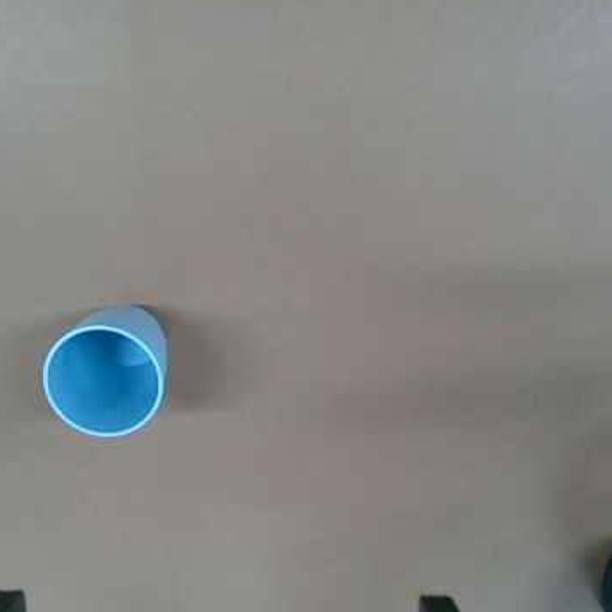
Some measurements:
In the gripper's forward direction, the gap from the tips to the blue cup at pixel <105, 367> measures 367 millimeters.
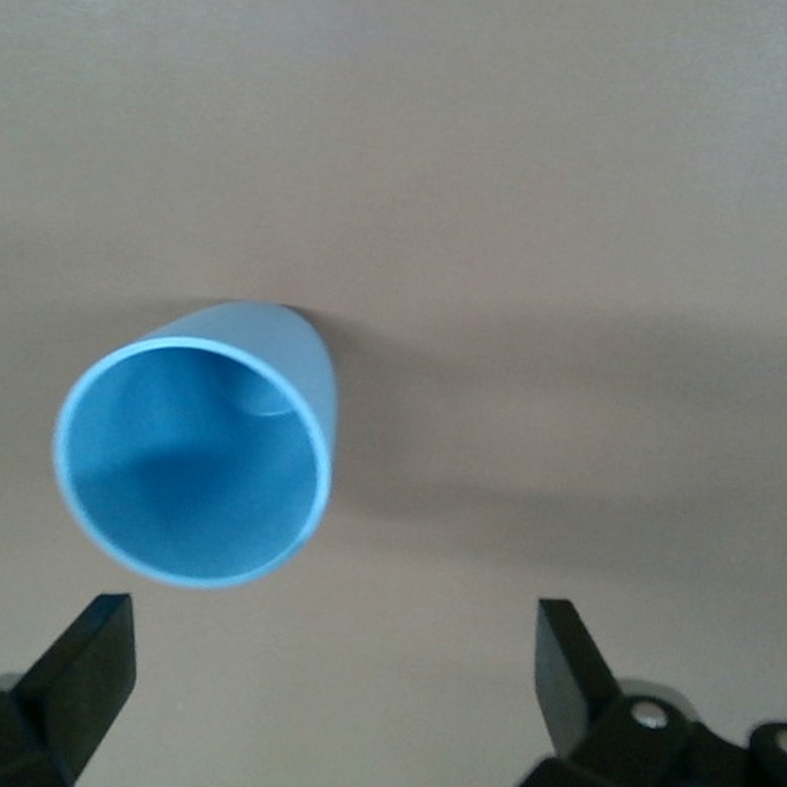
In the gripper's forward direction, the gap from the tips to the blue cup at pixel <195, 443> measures 102 millimeters.
